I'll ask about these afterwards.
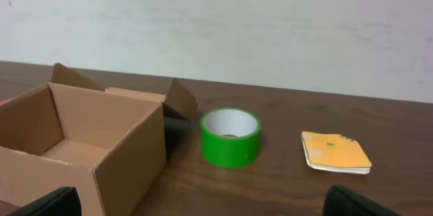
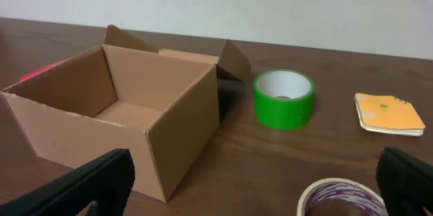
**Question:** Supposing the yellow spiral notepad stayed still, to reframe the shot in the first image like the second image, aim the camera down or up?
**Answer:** Down.

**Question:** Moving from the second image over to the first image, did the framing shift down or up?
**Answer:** Up.

